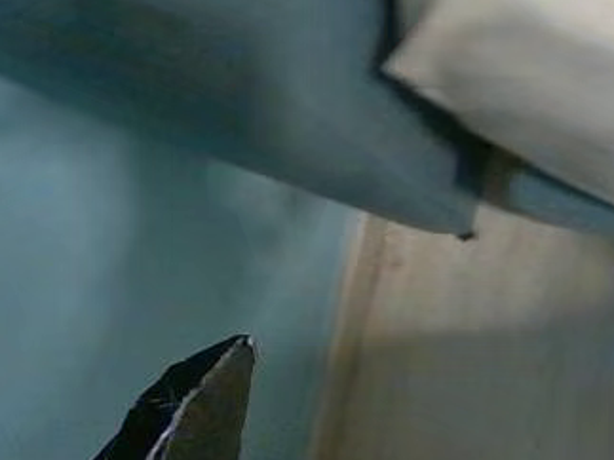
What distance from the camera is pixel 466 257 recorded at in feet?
2.229

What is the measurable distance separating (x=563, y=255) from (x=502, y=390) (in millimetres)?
129

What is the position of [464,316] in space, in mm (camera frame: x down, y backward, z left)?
(77, -680, -141)

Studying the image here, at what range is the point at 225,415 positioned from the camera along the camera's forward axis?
0.104m

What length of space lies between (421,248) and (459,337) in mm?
88

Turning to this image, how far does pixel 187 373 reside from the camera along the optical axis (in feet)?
0.325

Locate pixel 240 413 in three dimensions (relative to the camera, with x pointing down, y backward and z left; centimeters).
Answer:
(2.6, -11.1, 0.9)

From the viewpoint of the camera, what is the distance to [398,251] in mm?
703

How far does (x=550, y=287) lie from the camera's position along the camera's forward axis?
649 mm

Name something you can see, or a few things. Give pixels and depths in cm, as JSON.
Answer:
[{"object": "pale wood floor", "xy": [552, 445], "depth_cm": 63.7}]

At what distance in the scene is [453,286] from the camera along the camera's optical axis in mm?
686

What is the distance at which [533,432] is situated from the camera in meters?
0.644

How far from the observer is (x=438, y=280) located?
2.272 feet
